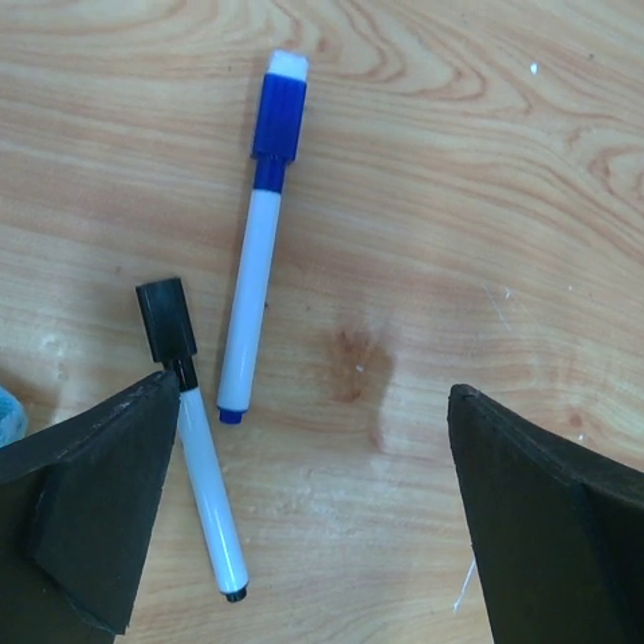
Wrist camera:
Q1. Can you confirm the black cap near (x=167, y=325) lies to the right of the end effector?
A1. No

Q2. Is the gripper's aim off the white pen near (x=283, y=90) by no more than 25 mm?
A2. No

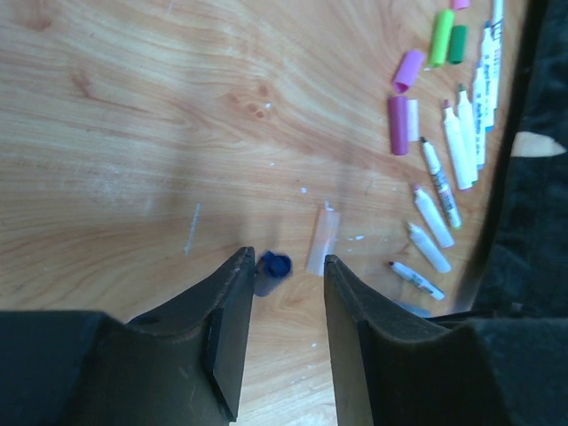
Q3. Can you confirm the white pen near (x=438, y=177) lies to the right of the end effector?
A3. Yes

